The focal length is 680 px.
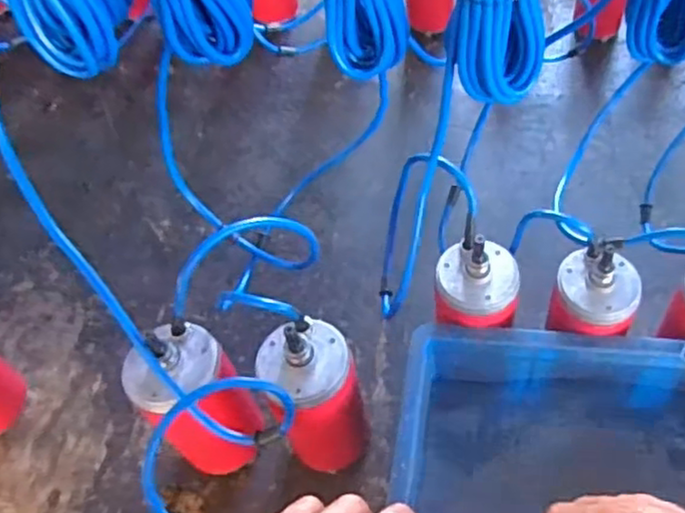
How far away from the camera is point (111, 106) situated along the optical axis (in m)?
1.037

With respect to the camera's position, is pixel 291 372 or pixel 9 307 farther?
pixel 9 307

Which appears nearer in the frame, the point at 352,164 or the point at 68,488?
the point at 68,488

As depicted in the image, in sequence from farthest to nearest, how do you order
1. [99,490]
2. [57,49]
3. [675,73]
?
1. [675,73]
2. [99,490]
3. [57,49]

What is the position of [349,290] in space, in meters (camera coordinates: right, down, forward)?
(0.012, 0.039, 0.806)

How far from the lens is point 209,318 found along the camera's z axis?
0.798 m

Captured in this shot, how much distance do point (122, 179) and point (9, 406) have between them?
1.085 ft

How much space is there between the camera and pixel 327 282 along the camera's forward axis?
2.672 ft

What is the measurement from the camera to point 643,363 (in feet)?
1.804

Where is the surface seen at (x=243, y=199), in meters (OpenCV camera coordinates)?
(-0.119, -0.073, 0.888)

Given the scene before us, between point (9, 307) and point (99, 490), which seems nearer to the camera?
point (99, 490)

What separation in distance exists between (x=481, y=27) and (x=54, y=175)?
2.308 ft

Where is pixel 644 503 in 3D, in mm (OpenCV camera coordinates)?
(173, 142, 372)

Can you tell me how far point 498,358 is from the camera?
594mm

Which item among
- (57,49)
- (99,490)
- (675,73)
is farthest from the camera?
(675,73)

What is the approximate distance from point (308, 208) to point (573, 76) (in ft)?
1.436

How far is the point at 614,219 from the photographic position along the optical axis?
783 mm

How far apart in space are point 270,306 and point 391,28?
23.5cm

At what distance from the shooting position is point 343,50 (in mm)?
507

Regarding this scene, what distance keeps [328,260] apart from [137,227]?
23.7 centimetres

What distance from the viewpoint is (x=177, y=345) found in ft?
1.912

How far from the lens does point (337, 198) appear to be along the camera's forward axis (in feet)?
2.885
